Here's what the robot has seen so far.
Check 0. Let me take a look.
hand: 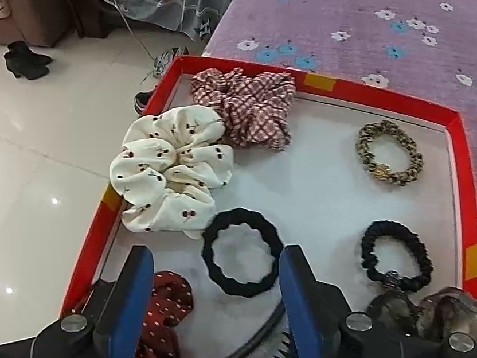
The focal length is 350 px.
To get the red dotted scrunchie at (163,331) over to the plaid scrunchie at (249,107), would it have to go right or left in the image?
right
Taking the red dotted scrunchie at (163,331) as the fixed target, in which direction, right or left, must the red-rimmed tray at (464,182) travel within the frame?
left
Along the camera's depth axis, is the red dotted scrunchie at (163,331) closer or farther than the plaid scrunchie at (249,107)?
closer
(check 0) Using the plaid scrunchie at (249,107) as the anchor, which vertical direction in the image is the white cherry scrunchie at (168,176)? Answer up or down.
down
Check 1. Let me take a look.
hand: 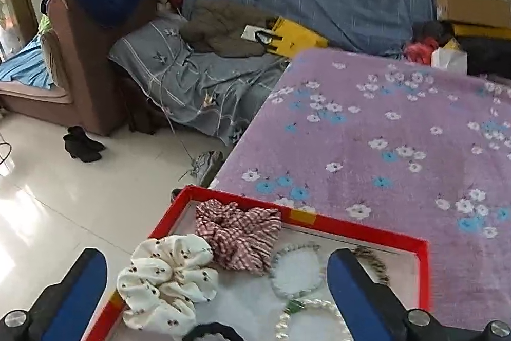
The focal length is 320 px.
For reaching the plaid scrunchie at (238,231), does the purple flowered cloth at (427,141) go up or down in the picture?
down
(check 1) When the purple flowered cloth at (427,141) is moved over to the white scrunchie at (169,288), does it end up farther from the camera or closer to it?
closer
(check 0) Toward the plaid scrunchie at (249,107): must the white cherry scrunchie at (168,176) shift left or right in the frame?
right
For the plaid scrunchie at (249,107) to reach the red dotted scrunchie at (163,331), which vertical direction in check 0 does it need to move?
down
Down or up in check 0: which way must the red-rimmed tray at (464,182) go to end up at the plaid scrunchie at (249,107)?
up
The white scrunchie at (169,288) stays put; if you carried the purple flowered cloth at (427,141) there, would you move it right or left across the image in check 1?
left
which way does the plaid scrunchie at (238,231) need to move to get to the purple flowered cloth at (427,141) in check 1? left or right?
right
